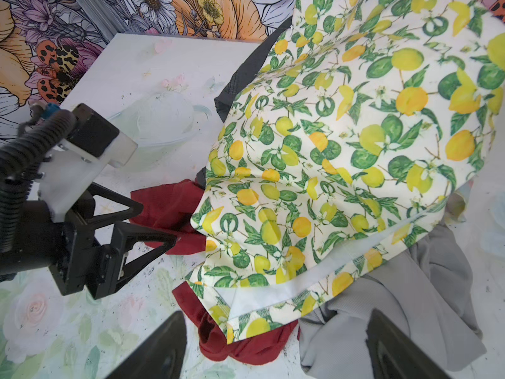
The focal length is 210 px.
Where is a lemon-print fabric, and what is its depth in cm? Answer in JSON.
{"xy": [357, 133], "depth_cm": 19.7}
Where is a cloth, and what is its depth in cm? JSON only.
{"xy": [418, 288], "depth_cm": 19.7}
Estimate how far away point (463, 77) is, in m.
0.167
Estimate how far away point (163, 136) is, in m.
0.426
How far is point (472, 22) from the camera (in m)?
0.170
